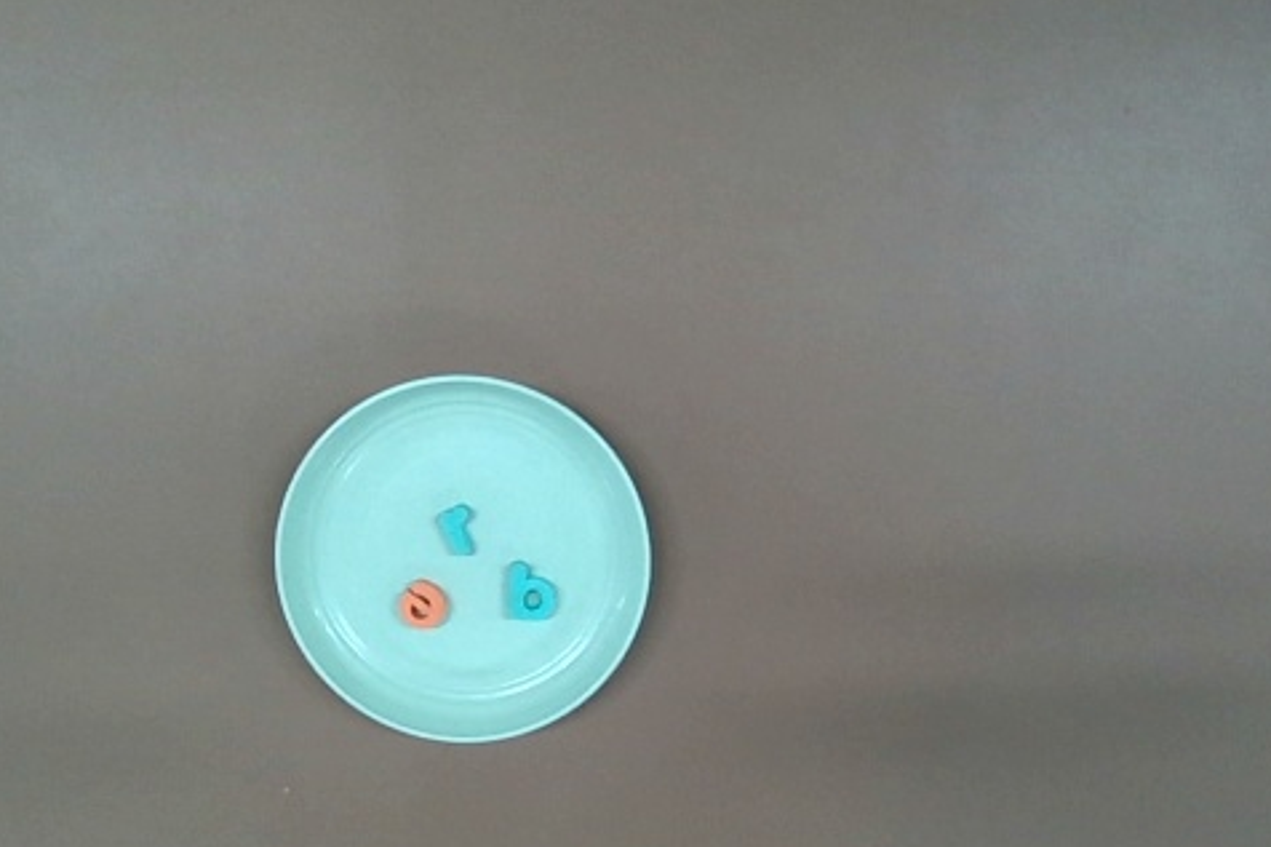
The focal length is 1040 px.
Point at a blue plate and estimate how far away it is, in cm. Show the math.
Position in the image: (460, 546)
Opposite edges: (276, 559), (650, 559)
Apparent size = 650 - 276 = 374 px
True size: about 19.9 cm
Distance from the camera = focal length * true size / apparent size = 1040 * 19.9 / 374 = 55.3 cm
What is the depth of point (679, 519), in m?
0.570
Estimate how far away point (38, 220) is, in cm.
53.8
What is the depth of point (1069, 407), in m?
0.561
